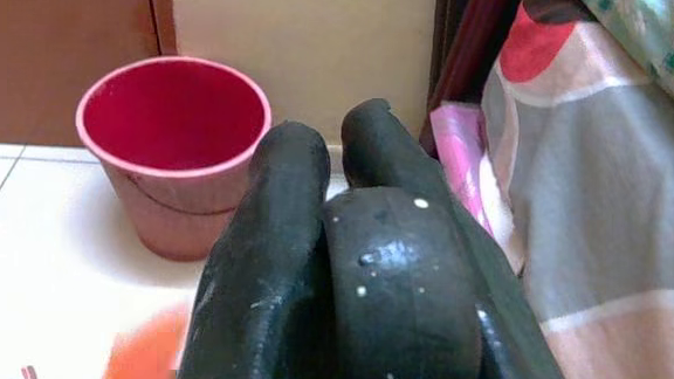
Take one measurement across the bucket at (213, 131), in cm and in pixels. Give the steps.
Real span ~ 26.8 cm
Edges: (115, 190), (267, 100)
Span in the image = sqrt((267 - 115)**2 + (190 - 100)**2) = 177 px
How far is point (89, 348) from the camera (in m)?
0.75
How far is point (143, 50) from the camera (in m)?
0.85
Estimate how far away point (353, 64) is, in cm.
84.5
